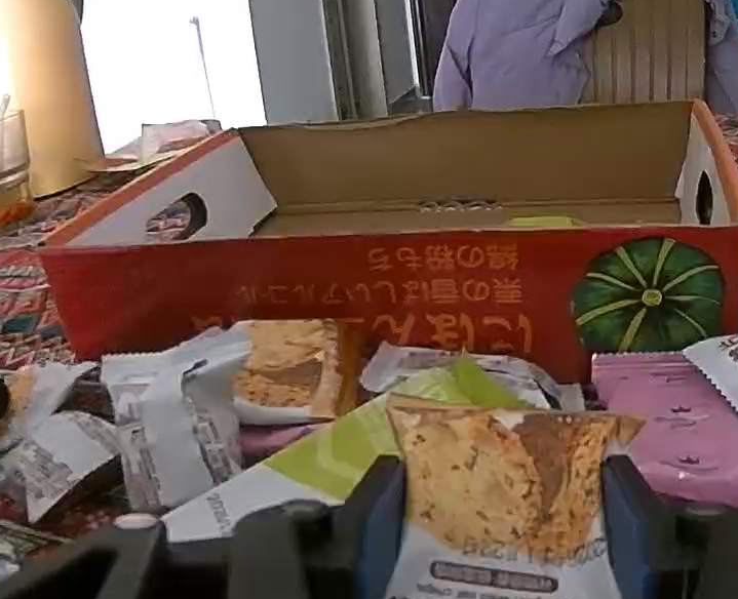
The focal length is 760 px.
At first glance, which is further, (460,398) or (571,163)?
(571,163)

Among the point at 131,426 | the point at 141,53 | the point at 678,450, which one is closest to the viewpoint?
the point at 678,450

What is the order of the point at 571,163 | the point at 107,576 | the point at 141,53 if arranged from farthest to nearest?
the point at 141,53
the point at 571,163
the point at 107,576

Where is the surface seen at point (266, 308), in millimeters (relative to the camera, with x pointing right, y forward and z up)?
(-45, 330, -4)

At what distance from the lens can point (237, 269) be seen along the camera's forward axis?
0.324 meters

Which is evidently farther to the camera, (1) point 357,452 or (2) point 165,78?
(2) point 165,78

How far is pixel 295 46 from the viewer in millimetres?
3241

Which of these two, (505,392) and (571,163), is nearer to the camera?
(505,392)

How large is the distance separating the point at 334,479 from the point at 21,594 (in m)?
0.155

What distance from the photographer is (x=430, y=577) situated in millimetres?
116

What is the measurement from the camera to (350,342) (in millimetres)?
305

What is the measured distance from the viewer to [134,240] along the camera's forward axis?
0.429 metres

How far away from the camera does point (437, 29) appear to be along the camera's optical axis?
4752 mm

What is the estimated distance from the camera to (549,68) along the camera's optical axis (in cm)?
121.7

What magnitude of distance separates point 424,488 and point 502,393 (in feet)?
0.366

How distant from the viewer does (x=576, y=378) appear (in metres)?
0.300

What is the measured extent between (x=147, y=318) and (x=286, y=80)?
9.795ft

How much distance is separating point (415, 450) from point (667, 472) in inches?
4.55

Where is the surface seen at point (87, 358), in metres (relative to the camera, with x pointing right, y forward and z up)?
(-0.149, 0.383, -0.031)

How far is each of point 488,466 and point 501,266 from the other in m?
0.165

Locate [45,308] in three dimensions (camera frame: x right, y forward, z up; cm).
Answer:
(-22.0, 48.4, -0.6)

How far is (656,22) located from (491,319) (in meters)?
1.059

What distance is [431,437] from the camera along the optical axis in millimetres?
136
